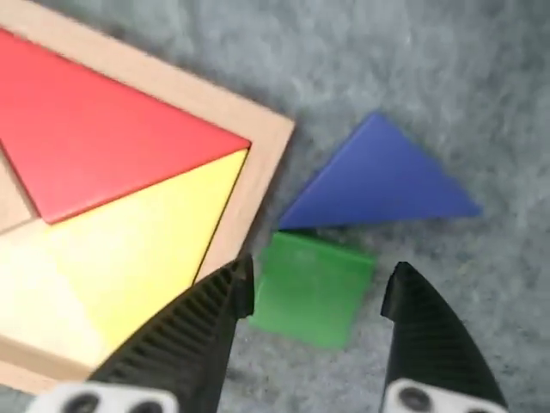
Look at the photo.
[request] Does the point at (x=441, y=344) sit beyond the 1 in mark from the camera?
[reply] Yes.
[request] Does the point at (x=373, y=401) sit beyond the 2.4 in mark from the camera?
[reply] Yes.
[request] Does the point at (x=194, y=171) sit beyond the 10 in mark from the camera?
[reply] No.
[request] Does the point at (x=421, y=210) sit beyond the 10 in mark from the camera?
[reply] No.
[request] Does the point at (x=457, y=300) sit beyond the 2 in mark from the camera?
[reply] Yes.
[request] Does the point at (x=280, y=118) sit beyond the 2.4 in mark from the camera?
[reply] Yes.
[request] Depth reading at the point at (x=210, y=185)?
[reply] 4.8 in.
